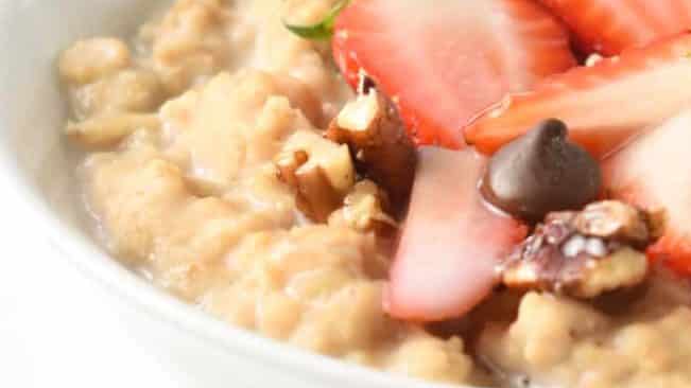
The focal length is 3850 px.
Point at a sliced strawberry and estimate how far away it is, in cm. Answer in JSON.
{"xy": [633, 95], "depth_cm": 36.3}
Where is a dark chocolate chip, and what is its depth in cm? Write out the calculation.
Position in the image: (542, 173)
Opposite edges: (482, 182), (599, 165)
Size in the image = √((599 − 482)² + (182 − 165)²) = 118 px
Physical size ≈ 1.1 cm
Distance from the camera = focal length × physical size ÷ size in the image = 3850 × 1.1 ÷ 118 = 35.9 cm
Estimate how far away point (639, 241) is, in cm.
34.6
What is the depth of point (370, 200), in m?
0.357
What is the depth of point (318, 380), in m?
0.323
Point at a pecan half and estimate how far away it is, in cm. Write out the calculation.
Position in the image: (583, 251)
Opposite edges: (501, 275), (654, 232)
Size in the image = √((654 − 501)² + (275 − 232)²) = 159 px
Physical size ≈ 1.4 cm
Distance from the camera = focal length × physical size ÷ size in the image = 3850 × 1.4 ÷ 159 = 33.9 cm
